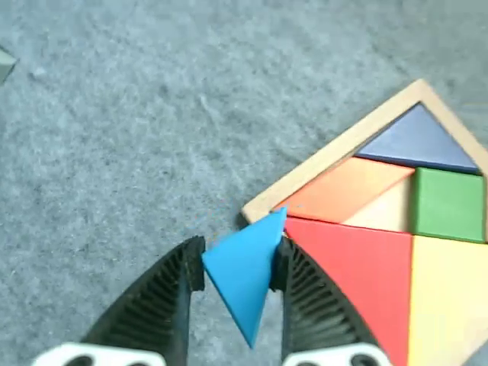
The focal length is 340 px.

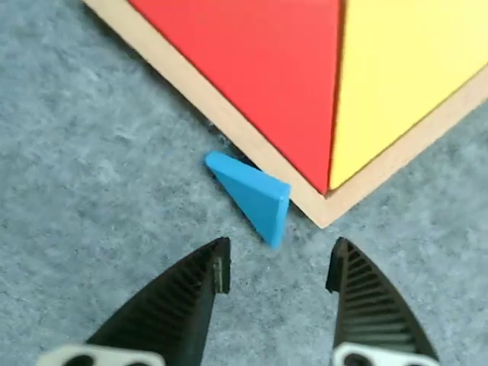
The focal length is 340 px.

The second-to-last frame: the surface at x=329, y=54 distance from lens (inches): 7.7
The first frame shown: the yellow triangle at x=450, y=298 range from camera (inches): 6.4
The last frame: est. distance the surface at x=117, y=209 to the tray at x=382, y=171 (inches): 4.2
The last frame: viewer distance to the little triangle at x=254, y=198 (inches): 5.1
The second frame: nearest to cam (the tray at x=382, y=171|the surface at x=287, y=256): tray at x=382, y=171
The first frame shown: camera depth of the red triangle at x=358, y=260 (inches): 6.5
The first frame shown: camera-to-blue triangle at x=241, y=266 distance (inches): 4.6
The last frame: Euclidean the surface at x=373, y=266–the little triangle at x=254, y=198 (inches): 1.9
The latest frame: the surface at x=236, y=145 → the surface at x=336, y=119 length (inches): 1.5
